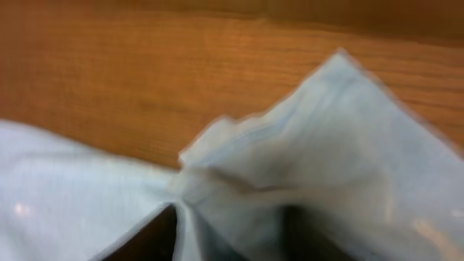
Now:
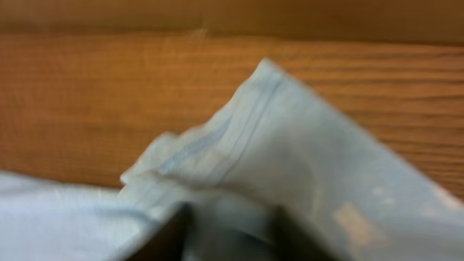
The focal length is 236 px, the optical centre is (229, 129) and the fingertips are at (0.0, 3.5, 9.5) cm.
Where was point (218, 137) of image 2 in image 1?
[279, 129]
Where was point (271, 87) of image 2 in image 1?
[341, 84]
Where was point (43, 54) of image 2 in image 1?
[105, 25]
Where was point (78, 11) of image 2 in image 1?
out of view
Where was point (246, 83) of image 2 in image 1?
[314, 77]
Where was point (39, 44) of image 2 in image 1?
[101, 16]
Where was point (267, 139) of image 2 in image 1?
[332, 137]
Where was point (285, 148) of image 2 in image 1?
[352, 148]
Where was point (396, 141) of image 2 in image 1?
out of view
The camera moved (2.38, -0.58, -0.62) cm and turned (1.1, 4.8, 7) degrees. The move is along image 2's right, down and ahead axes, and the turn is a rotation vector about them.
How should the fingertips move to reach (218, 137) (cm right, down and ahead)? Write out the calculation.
In image 1: (279, 129)
Lens distortion: small
With the camera's turn undone = (279, 129) rotated by (-1.1, -4.8, -7) degrees = (259, 129)
Parallax in x = 259 − 218 = 41 px
Pixels from centre = 259 − 229 = 30 px
Depth = (focal length × move right − pixels from centre × move ahead) ÷ parallax = (236 × 2.38 − 30 × (-0.62)) ÷ 41 = (561.68 − (-18.6)) ÷ 41 = 580.28 ÷ 41 = 14.2 cm
Right of the camera = (x − centre x) × depth ÷ focal length = (218 − 229) × 14.2 ÷ 236 = -0.7 cm
Down from the camera = (y − centre y) × depth ÷ focal length = (137 − 129) × 14.2 ÷ 236 = 0.5 cm
Offset = (right, down, depth) − fingertips = (-0.7, 0.5, 14.2) − (0.0, 3.5, 9.5) = (-0.7, -3.0, 4.7) cm
Between the fingers? no
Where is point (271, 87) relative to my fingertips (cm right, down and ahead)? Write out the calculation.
In image 1: (341, 84)
Lens distortion: small
With the camera's turn undone = (341, 84) rotated by (-1.1, -4.8, -7) degrees = (312, 78)
Parallax in x = 312 − 271 = 41 px
Pixels from centre = 312 − 229 = 83 px
Depth = (focal length × move right − pixels from centre × move ahead) ÷ parallax = (236 × 2.38 − 83 × (-0.62)) ÷ 41 = (561.68 − (-51.46)) ÷ 41 = 613.14 ÷ 41 = 15.0 cm
Right of the camera = (x − centre x) × depth ÷ focal length = (271 − 229) × 15.0 ÷ 236 = 2.7 cm
Down from the camera = (y − centre y) × depth ÷ focal length = (87 − 129) × 15.0 ÷ 236 = -2.7 cm
Offset = (right, down, depth) − fingertips = (2.7, -2.7, 15.0) − (0.0, 3.5, 9.5) = (2.7, -6.2, 5.5) cm
Between the fingers? no
